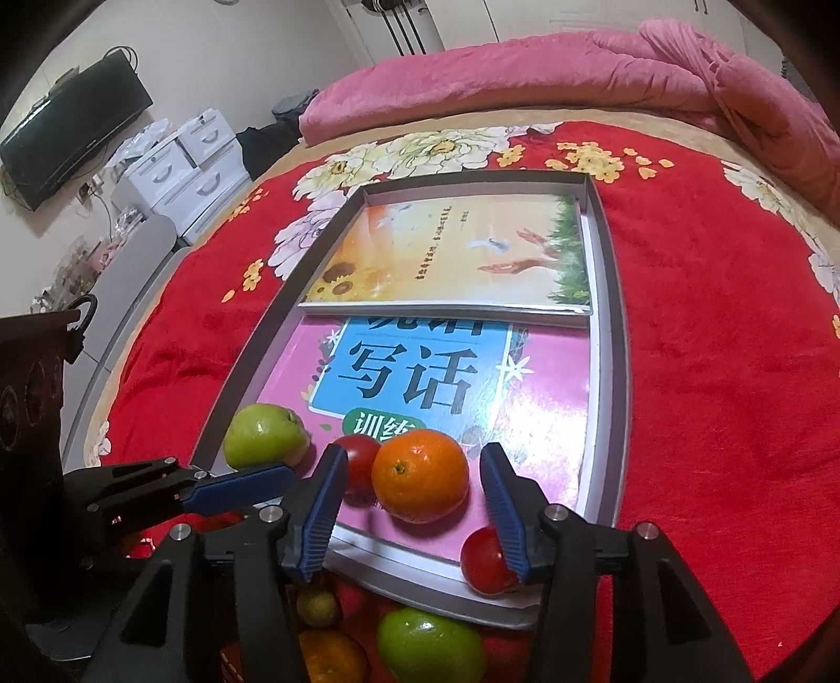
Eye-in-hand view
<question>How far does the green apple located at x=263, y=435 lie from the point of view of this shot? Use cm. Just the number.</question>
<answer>15.3</answer>
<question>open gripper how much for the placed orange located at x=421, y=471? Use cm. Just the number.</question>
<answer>4.0</answer>
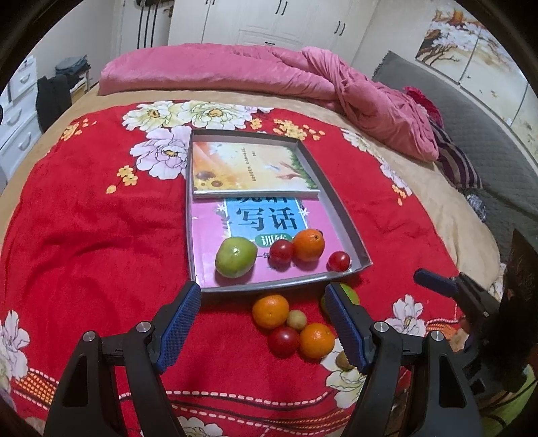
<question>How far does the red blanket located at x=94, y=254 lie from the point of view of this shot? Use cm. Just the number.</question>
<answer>19.8</answer>
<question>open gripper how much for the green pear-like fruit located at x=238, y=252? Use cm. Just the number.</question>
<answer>3.9</answer>
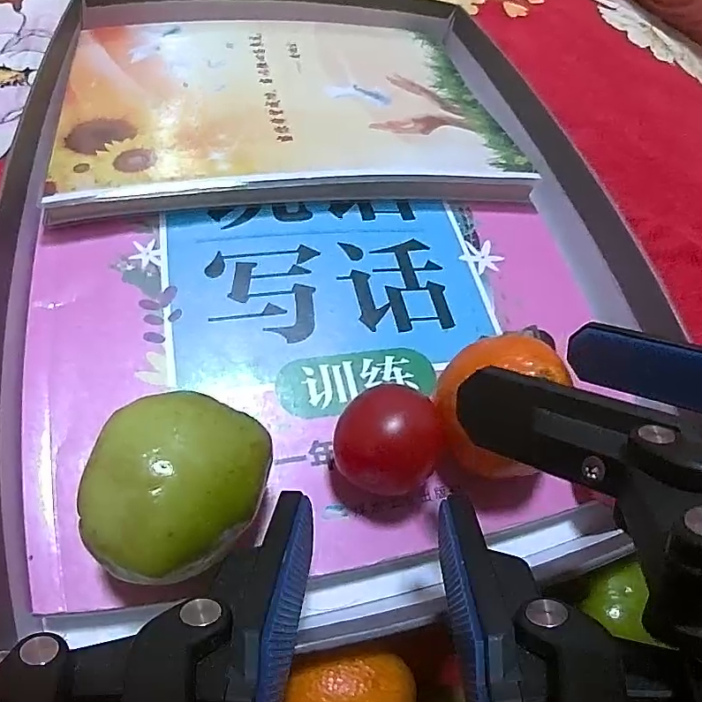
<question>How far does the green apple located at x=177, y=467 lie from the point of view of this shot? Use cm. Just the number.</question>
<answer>10.7</answer>
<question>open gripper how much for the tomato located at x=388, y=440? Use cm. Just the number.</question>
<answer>2.8</answer>
